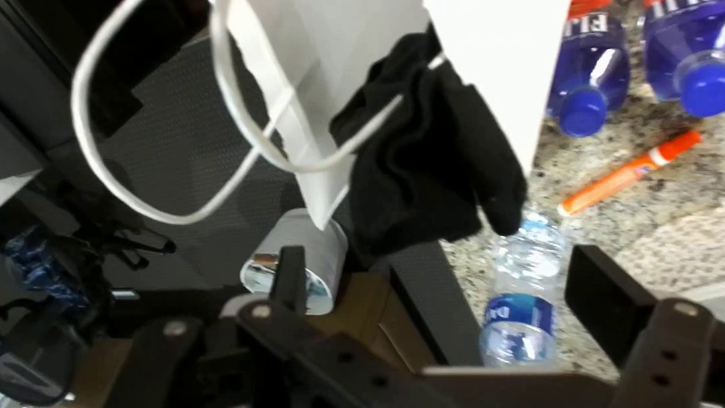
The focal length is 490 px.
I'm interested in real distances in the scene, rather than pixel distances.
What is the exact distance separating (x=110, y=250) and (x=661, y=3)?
2927 mm

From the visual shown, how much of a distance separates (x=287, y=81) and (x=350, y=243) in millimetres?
2075

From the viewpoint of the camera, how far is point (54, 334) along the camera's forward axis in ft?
8.251

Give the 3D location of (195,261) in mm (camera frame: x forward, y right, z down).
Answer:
(2770, -963, 332)

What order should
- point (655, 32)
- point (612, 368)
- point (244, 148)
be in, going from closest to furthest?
point (655, 32) < point (612, 368) < point (244, 148)

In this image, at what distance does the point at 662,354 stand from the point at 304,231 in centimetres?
195.2

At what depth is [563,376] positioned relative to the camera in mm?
96

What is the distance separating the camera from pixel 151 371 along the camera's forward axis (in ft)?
0.299

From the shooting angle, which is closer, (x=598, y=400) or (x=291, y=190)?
(x=598, y=400)

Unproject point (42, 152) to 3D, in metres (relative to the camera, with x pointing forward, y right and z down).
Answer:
(1.101, -0.735, -0.119)

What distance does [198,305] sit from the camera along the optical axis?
10.048 ft

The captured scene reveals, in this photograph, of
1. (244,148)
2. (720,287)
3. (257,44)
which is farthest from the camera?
(244,148)

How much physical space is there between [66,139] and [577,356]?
1081 millimetres

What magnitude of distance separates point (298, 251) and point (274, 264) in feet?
6.070

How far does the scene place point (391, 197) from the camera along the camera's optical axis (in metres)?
0.164

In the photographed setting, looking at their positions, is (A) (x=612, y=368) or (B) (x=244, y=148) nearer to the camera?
(A) (x=612, y=368)

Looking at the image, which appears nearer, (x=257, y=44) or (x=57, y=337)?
(x=257, y=44)

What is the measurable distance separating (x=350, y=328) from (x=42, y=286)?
5.396 feet

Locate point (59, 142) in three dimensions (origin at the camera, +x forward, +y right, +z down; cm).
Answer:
(106.9, -67.6, -13.8)

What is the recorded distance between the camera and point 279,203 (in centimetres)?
217.2

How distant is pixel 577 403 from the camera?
0.088m

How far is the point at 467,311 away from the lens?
7.681 feet

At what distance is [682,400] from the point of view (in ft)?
0.265
